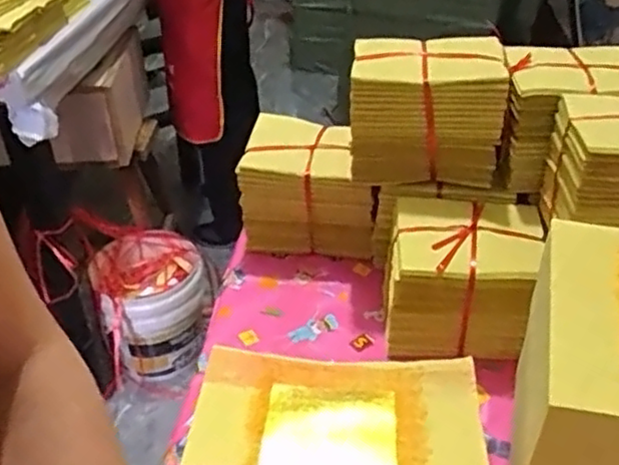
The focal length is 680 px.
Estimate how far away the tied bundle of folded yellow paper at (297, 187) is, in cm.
87.9
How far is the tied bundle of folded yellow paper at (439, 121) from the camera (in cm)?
77.8
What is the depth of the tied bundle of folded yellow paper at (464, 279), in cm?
74.7
